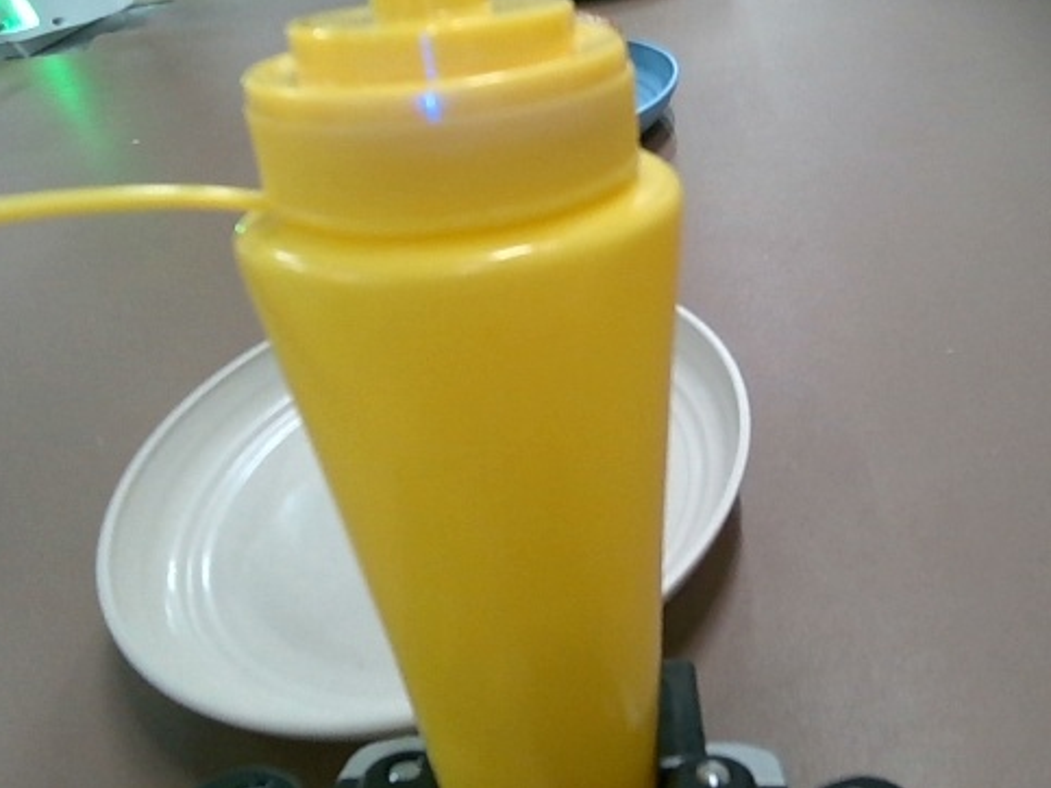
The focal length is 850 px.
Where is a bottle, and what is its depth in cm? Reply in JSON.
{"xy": [458, 253], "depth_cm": 7.5}
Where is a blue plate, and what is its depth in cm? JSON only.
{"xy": [658, 68], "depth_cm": 52.8}
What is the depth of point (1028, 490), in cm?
25.3
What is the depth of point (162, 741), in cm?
22.1
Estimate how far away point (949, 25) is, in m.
0.594
